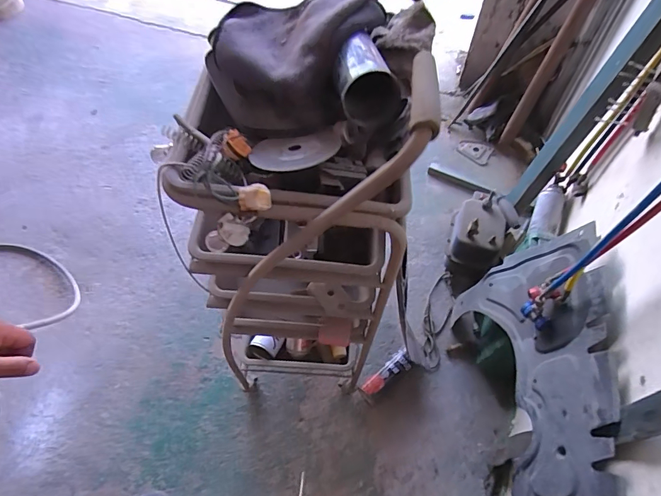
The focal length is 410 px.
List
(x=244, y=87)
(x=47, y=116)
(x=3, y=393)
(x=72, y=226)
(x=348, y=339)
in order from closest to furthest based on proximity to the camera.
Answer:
(x=244, y=87) → (x=348, y=339) → (x=3, y=393) → (x=72, y=226) → (x=47, y=116)

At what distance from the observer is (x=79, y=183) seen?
147.4 centimetres

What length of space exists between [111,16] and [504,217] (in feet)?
6.889

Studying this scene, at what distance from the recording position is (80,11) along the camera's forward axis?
210.3 cm

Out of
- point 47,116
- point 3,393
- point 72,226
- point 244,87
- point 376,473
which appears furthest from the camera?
point 47,116

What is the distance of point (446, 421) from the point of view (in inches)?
40.26

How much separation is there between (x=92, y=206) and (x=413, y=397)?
1215mm

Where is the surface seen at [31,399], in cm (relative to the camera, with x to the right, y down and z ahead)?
(-76.7, 39.0, 104.9)

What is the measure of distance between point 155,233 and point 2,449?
2.254 ft

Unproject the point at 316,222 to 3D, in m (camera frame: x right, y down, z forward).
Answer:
(-0.015, -0.027, 0.433)

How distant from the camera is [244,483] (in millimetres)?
948

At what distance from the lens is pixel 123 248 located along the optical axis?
4.345 ft

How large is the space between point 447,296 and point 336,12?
0.924 meters

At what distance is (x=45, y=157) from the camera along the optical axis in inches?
61.09

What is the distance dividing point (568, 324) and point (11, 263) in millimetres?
1521

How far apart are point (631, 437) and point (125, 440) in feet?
3.443

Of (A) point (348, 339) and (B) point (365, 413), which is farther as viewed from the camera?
(B) point (365, 413)

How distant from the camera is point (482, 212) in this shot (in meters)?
1.168

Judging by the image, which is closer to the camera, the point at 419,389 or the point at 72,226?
the point at 419,389

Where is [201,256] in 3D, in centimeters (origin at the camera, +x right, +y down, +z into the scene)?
(-17.0, 1.2, 54.2)

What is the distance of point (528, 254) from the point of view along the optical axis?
935 millimetres

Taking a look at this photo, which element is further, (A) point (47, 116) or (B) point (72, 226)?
(A) point (47, 116)

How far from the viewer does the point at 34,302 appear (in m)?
1.211
